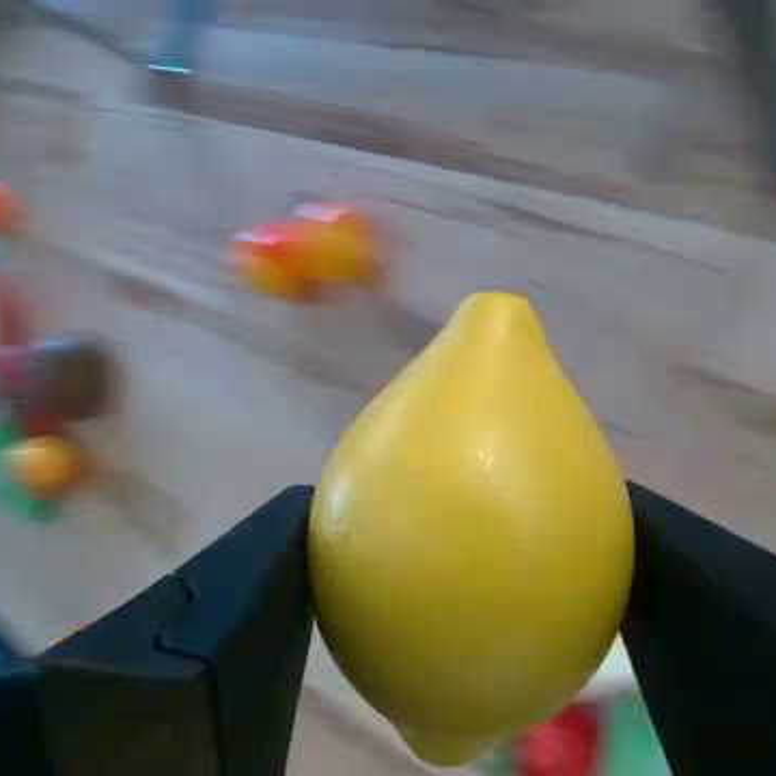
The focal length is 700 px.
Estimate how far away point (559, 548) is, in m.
0.08
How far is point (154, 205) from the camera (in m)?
0.36
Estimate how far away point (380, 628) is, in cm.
8.3
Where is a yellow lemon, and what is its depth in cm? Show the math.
Position in the image: (468, 520)
Edges: (382, 393), (559, 706)
Span in pixels = √((559 − 382)² + (706 − 393)²) = 360 px
Real span ≈ 4.5 cm
Distance = focal length × real span / span in pixels = 700 × 4.5 / 360 = 8.8 cm
